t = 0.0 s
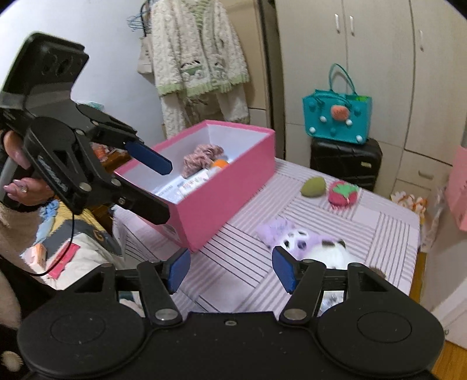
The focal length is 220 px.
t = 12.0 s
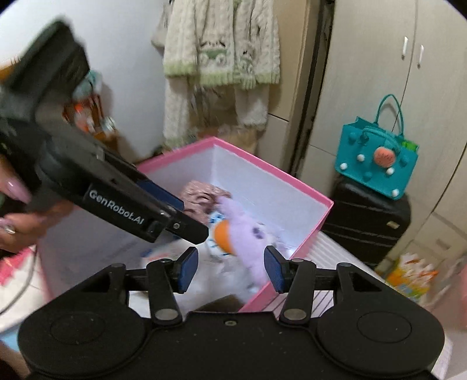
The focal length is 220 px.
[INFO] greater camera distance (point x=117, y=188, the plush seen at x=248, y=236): the plush seen at x=248, y=236
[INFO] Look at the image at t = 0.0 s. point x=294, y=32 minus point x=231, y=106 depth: -497 mm
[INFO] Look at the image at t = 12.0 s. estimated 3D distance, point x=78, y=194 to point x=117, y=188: 24 mm
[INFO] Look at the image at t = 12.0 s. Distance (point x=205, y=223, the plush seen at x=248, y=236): 84 mm
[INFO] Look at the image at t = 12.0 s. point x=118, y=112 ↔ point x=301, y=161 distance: 1114 mm
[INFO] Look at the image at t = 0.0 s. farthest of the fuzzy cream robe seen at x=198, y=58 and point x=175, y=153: the fuzzy cream robe seen at x=198, y=58
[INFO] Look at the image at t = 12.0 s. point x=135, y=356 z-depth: 41 mm
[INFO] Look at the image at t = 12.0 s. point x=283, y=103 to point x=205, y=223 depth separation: 753 mm
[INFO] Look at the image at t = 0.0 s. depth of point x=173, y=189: 487 mm
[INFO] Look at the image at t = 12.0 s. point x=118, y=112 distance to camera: 1140 mm
